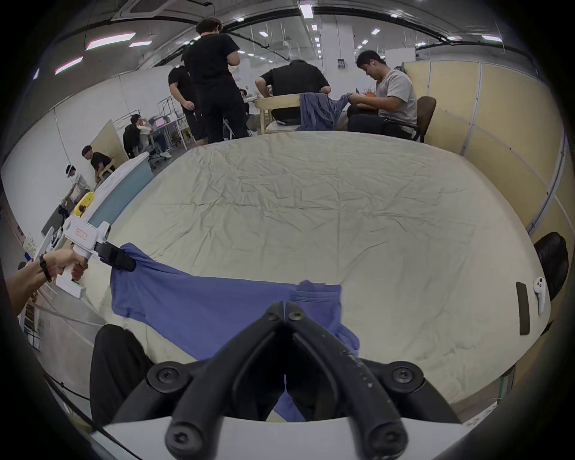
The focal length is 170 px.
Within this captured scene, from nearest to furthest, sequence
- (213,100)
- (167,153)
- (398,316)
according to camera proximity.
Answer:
(398,316)
(213,100)
(167,153)

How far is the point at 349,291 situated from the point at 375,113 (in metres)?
1.38

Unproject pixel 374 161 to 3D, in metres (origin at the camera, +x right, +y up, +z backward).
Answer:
(0.335, 0.268, -0.571)

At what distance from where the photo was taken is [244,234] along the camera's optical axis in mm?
391

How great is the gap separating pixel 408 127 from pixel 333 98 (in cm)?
515.4

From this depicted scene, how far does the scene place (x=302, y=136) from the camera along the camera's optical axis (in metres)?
0.83

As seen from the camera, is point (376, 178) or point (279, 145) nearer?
point (376, 178)

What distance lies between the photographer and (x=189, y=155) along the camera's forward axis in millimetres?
942

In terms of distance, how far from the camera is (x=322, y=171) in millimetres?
545

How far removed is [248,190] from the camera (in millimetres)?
521

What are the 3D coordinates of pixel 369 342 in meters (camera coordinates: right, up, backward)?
(0.125, -0.172, -0.206)

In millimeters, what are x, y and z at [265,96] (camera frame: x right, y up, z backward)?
(-184, 1091, -1095)

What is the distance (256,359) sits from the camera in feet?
0.18

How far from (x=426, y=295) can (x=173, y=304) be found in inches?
18.87

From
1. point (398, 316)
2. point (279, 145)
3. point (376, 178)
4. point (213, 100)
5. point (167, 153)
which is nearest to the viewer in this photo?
point (398, 316)

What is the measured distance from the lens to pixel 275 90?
3.331 feet

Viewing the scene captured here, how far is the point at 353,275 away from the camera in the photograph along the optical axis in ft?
0.95

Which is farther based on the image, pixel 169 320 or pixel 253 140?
pixel 253 140

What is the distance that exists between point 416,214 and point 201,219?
59.5cm

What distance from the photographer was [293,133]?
89.2 cm

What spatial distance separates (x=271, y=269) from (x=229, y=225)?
7.02 inches

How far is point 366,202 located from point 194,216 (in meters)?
0.50

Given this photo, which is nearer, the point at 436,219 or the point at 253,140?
the point at 436,219
